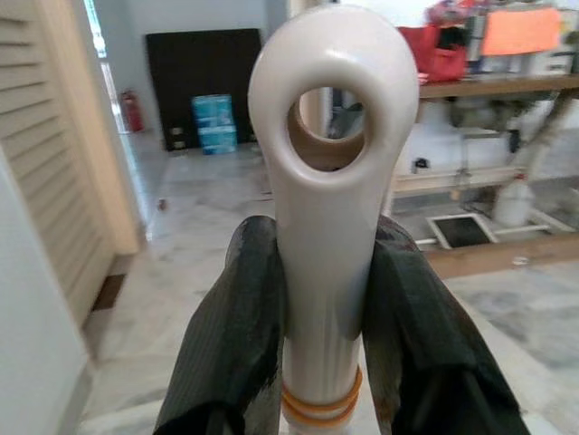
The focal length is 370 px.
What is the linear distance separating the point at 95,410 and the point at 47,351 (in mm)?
216

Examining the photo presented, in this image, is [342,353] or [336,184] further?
[342,353]

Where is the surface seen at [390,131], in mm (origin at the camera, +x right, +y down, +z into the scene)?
(16, -14, 61)

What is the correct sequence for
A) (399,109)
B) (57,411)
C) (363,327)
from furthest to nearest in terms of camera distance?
(57,411), (363,327), (399,109)

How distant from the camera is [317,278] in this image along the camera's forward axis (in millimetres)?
75

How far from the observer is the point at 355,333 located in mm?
89

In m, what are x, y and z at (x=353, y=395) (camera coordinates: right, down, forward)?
(0.017, 0.051, 0.104)

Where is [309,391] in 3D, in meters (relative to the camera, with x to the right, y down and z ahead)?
(0.005, 0.044, 0.093)

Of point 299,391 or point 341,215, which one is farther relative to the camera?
point 299,391

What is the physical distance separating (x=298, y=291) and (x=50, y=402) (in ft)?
3.274

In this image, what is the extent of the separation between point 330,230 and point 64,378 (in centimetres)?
104.7

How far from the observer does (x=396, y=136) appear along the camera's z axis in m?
0.062

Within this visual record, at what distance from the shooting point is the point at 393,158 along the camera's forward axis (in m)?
0.065

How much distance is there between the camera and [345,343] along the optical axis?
88 millimetres

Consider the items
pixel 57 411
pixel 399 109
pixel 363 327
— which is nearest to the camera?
pixel 399 109

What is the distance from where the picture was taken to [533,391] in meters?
0.942

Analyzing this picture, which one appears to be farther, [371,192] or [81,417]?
[81,417]

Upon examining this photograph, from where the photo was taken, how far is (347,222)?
6.8 centimetres

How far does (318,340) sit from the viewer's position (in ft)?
0.279

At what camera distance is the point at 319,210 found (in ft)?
0.219

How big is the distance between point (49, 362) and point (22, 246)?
0.269m

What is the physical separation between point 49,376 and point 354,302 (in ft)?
3.263

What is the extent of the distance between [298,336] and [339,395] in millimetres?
27
